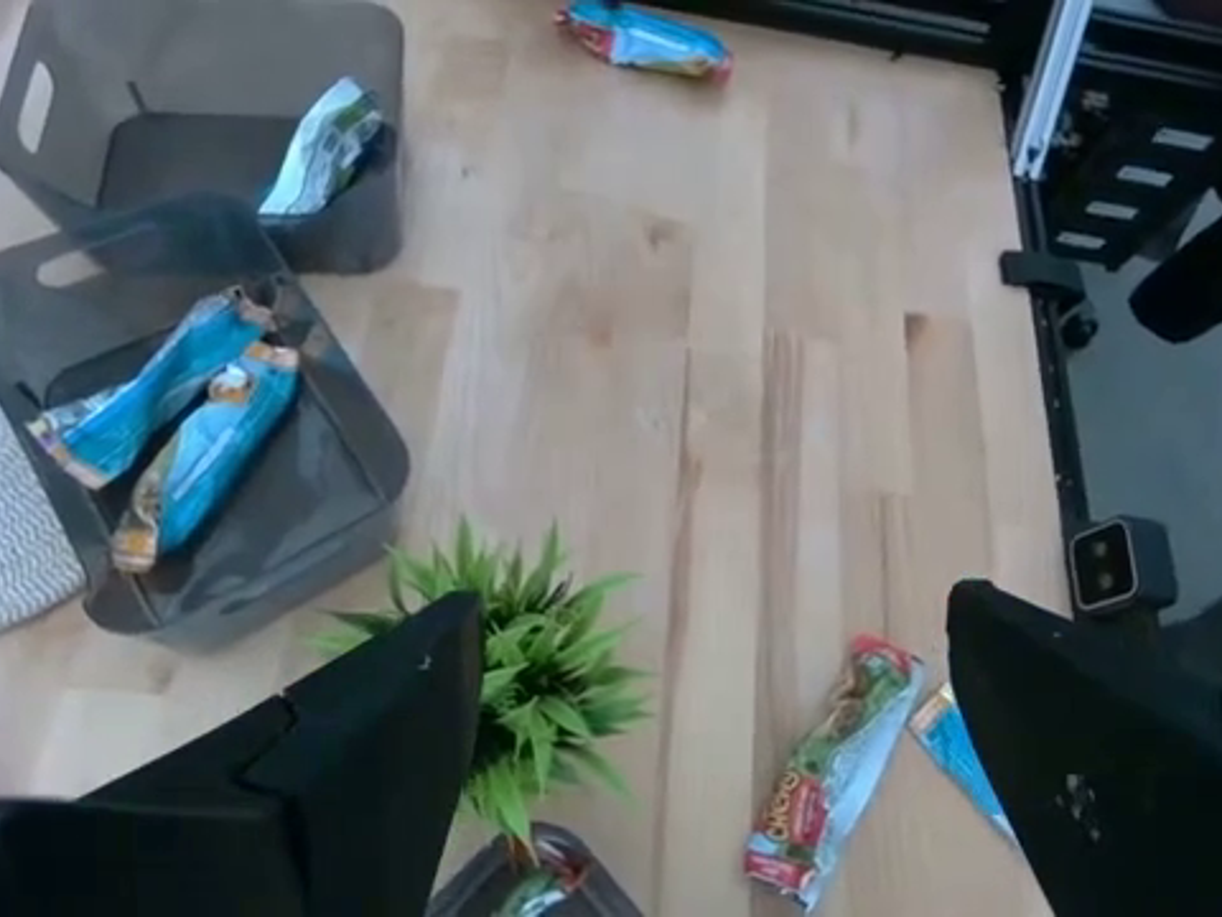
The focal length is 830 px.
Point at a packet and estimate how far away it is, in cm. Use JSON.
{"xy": [843, 752], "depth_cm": 40.0}
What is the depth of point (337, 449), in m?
0.442
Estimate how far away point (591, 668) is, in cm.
30.7
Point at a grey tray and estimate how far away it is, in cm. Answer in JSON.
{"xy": [57, 322], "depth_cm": 40.5}
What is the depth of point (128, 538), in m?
0.374
